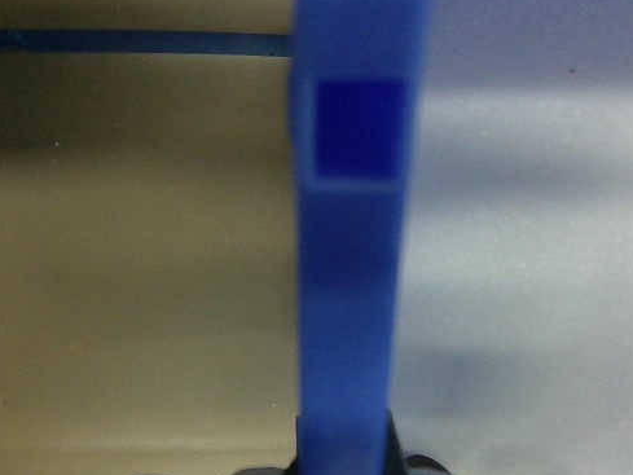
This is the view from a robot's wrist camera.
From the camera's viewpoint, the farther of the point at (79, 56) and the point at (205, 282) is the point at (205, 282).
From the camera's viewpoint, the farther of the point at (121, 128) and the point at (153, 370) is the point at (153, 370).
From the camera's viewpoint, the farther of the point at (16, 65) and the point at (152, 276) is the point at (152, 276).
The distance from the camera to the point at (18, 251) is 0.31 m.
